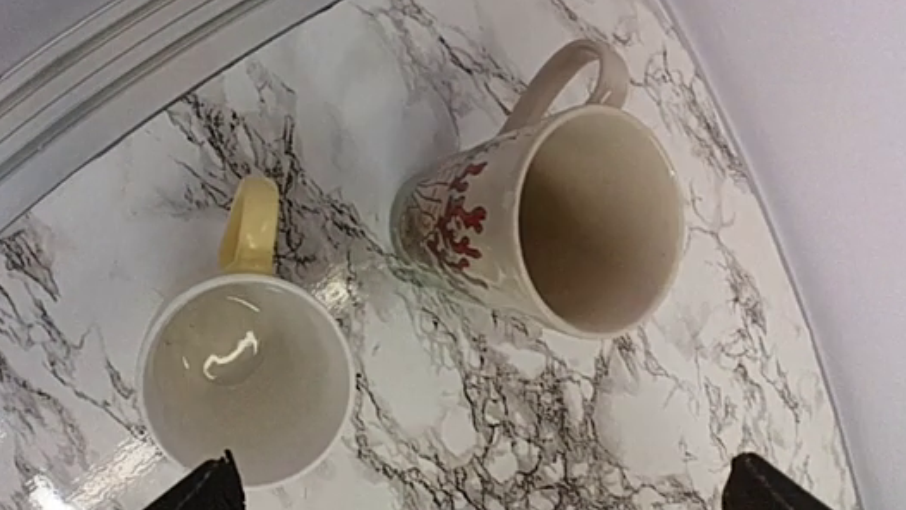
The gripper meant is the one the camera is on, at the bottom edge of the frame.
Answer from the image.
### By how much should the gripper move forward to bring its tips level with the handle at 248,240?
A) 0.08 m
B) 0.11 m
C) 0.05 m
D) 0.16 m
B

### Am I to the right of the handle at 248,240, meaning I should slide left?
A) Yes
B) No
A

